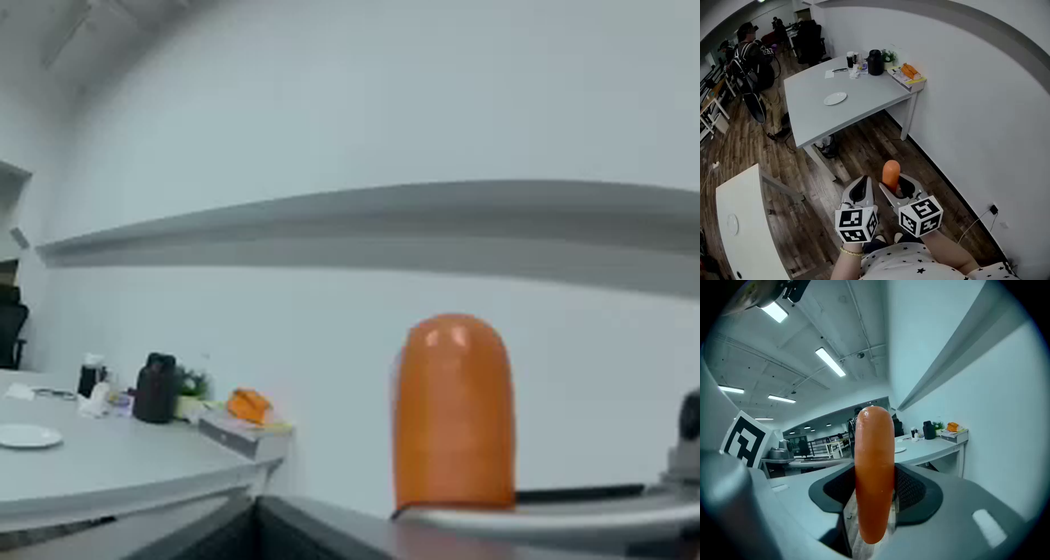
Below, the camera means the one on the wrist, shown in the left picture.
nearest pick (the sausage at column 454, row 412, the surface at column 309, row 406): the sausage at column 454, row 412
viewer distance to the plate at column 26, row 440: 0.433 m
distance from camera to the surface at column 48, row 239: 1.844 m
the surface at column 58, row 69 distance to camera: 2.123 m
